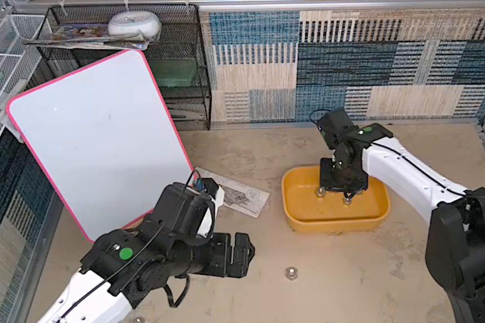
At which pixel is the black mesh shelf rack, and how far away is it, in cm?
(72, 42), 80.7 cm
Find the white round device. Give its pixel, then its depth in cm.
(122, 22), 91.5 cm
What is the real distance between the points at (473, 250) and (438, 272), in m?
0.06
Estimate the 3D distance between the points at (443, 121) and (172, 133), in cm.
78.9
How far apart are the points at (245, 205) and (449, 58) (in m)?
0.65
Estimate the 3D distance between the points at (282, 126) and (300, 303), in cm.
50.8
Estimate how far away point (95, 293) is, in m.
0.46
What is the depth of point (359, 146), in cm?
72.3
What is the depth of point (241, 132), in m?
1.23
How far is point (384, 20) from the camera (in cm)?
102.9
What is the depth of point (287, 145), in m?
1.18
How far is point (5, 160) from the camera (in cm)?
94.4
